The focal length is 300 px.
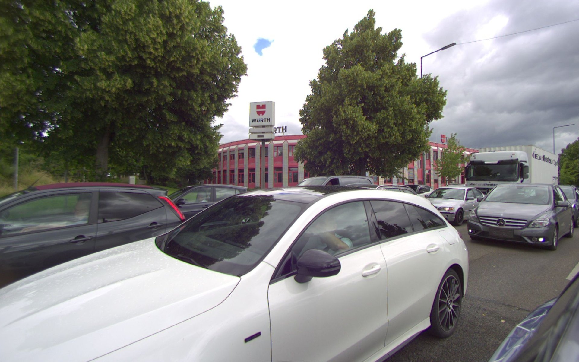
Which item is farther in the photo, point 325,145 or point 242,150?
point 242,150

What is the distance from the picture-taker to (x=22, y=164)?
85.6 feet

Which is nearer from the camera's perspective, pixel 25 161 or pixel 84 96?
pixel 84 96

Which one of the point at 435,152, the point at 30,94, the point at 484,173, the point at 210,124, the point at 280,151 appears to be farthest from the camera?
the point at 435,152

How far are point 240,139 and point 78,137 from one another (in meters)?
33.7

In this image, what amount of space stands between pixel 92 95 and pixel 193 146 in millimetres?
3677

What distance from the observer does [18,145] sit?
10.6m

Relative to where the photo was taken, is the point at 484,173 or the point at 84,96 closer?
the point at 84,96

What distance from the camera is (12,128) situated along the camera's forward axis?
10245 millimetres

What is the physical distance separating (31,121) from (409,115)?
53.9ft

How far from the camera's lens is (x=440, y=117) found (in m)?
18.4

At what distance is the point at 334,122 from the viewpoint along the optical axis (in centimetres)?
1633

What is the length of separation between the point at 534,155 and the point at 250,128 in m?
19.8

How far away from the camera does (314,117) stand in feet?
63.7

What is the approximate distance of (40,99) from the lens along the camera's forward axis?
369 inches

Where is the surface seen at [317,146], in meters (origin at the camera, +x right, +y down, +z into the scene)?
(1.95, -1.87, 18.62)

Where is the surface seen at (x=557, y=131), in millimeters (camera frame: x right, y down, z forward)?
(43134, -7066, 47496)

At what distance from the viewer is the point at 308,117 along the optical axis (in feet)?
73.2

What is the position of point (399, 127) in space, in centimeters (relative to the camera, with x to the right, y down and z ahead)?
(622, -261, 1636)

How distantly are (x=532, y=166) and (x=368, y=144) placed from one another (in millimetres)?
8814

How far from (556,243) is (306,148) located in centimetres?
1300

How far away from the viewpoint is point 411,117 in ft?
53.2

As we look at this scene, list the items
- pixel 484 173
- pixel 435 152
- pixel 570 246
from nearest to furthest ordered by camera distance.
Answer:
1. pixel 570 246
2. pixel 484 173
3. pixel 435 152
